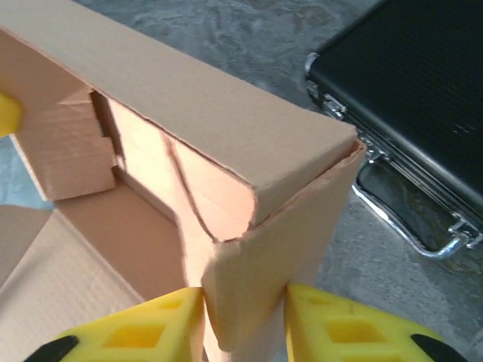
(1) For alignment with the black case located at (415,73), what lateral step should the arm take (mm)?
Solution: Close to 141 millimeters to the right.
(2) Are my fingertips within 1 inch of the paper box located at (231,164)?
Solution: Nope.
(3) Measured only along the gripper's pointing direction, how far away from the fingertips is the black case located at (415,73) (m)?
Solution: The black case located at (415,73) is 0.203 meters ahead.
